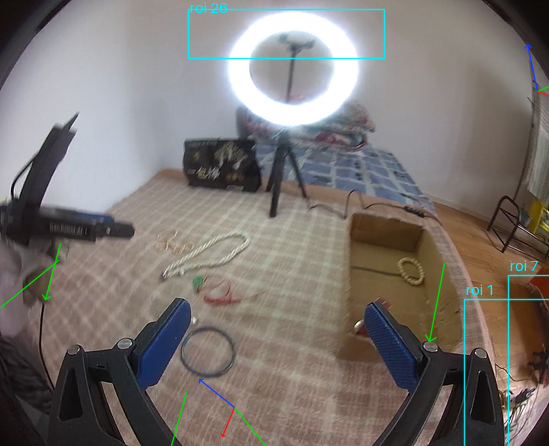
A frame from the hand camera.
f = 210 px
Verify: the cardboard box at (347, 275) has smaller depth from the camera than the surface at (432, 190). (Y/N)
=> Y
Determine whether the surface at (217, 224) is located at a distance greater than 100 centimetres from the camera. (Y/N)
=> N
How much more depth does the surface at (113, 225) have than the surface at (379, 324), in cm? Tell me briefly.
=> 8.3 centimetres more distance.
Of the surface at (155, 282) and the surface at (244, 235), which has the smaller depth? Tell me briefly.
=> The surface at (155, 282), I think.
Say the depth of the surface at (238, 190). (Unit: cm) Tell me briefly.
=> It's about 57.4 centimetres away.
